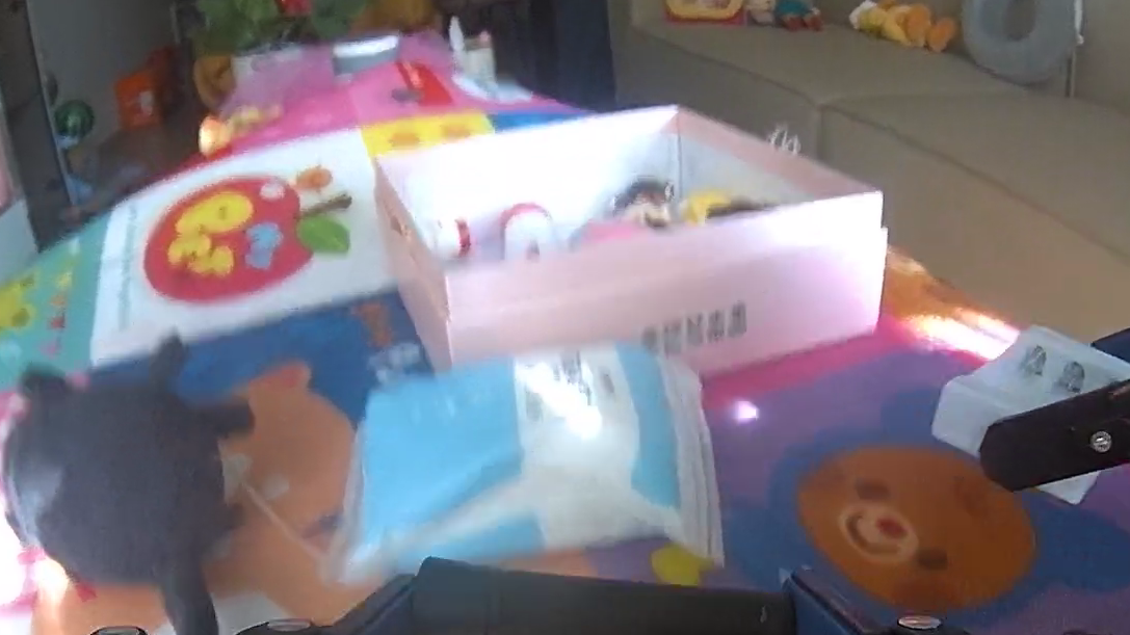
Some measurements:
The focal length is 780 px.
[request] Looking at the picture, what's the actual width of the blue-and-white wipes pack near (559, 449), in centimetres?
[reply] 6.4 cm
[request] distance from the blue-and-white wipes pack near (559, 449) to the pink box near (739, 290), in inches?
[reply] 5.0 in
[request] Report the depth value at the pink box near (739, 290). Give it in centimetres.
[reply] 31.2 cm
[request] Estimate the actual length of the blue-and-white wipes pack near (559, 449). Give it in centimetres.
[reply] 11.4 cm
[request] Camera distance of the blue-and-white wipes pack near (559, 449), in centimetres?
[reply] 22.2 cm
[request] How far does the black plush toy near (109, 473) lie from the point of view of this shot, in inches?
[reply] 8.1 in
